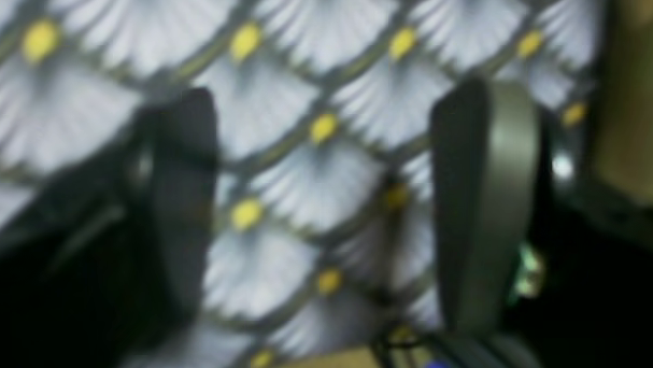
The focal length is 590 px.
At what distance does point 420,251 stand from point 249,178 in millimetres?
53

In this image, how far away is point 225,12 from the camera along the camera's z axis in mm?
119

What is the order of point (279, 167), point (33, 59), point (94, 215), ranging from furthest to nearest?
1. point (279, 167)
2. point (33, 59)
3. point (94, 215)

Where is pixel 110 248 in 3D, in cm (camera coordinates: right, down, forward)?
(-3.2, 0.9, 8.8)

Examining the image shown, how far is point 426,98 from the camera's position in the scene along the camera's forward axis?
144 millimetres

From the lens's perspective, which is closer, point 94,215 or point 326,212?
point 94,215

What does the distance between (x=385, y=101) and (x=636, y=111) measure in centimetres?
7.0

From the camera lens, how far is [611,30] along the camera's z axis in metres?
0.16

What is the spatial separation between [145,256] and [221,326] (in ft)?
0.16

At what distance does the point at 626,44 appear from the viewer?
153 mm

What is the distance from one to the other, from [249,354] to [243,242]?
0.03 m

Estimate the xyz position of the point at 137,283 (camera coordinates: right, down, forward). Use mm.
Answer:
(-31, 16, 98)

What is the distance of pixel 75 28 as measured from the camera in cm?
10.9

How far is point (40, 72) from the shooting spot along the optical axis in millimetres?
109

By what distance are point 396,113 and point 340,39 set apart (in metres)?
0.02

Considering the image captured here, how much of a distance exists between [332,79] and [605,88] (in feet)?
0.27

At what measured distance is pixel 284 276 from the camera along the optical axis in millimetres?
141

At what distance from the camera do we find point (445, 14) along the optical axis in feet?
0.46

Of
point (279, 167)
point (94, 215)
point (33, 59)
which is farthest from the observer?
point (279, 167)

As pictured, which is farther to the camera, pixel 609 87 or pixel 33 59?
pixel 609 87

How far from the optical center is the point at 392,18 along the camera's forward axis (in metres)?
0.13

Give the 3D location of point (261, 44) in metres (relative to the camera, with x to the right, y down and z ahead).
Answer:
(-0.014, -0.030, 0.124)

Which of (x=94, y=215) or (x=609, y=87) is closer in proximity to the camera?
(x=94, y=215)
